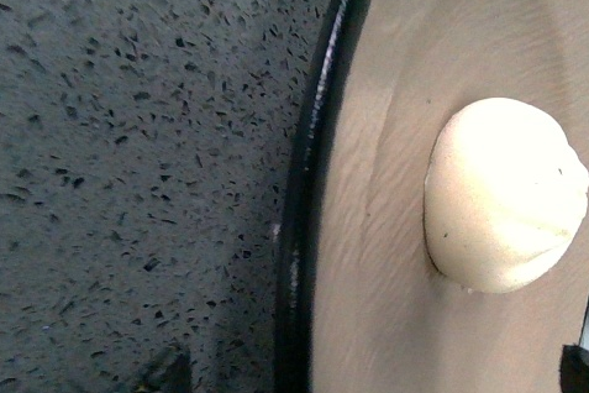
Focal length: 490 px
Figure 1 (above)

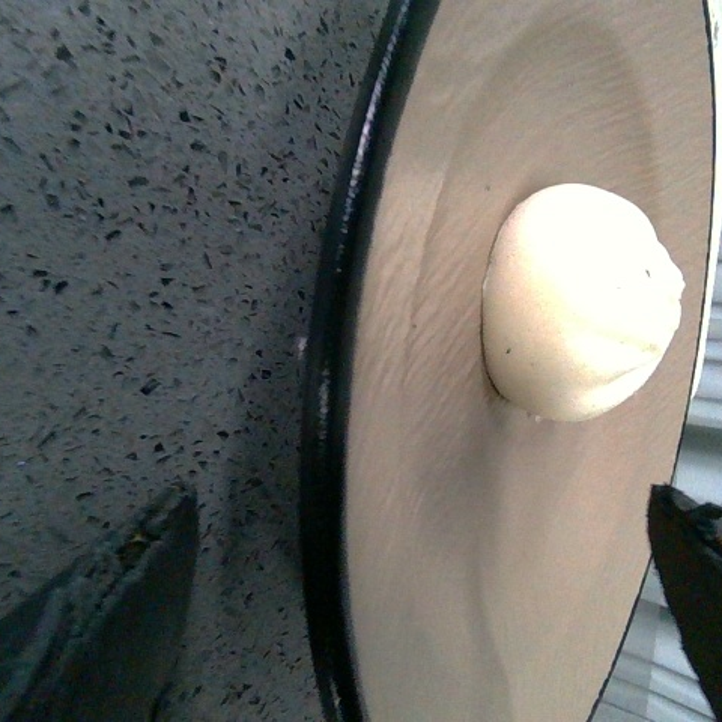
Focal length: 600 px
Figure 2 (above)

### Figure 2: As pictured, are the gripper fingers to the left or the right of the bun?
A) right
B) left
B

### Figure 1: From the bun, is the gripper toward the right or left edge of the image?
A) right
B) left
B

